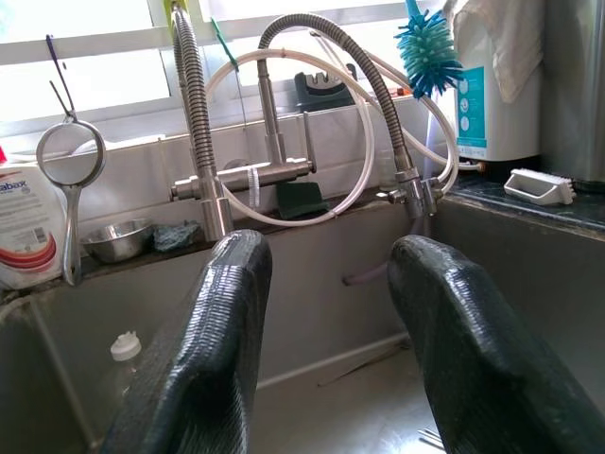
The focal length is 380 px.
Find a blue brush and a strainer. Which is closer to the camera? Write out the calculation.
Blue brush: at (427, 52), depth ~ 40.4 cm
Strainer: at (69, 161), depth ~ 45.5 cm
Depths: 40.4 < 45.5
Closer to the camera: blue brush
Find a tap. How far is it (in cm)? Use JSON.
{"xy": [198, 143], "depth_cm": 30.0}
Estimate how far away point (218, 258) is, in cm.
8.0
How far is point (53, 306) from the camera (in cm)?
44.2
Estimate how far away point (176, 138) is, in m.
0.502
